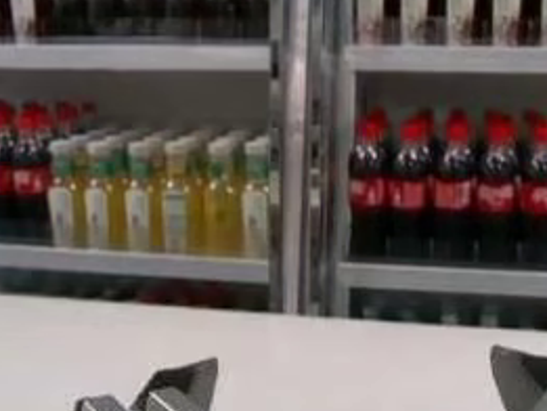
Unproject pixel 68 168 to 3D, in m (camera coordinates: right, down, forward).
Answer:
(-0.363, -0.065, 1.266)

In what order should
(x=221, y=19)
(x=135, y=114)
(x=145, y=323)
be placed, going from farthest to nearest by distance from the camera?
(x=135, y=114) → (x=221, y=19) → (x=145, y=323)

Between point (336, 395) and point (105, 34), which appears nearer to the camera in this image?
point (336, 395)

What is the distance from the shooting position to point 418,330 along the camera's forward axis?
650mm

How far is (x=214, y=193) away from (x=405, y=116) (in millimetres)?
437

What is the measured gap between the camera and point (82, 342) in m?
0.642

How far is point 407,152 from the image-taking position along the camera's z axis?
1.109 metres

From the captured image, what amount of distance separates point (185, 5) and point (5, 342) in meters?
0.736

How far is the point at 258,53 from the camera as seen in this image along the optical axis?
1.131 m

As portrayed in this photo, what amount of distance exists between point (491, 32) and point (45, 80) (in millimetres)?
977

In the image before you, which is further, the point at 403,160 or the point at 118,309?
the point at 403,160

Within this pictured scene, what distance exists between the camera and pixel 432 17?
1.103m

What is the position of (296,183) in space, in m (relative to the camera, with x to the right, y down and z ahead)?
(0.037, -0.033, 1.047)

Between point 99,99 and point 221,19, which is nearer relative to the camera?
point 221,19

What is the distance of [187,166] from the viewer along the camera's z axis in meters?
1.222

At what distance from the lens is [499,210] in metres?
1.073

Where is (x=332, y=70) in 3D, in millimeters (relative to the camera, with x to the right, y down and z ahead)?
(95, -214, 1088)

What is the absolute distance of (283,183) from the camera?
1.053 meters

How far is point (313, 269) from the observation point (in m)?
1.097

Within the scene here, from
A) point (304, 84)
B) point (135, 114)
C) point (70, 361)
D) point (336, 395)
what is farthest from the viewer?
point (135, 114)

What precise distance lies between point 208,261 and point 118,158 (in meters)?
0.255

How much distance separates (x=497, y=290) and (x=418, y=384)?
1.909 ft

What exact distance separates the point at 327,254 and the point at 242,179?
0.204 meters
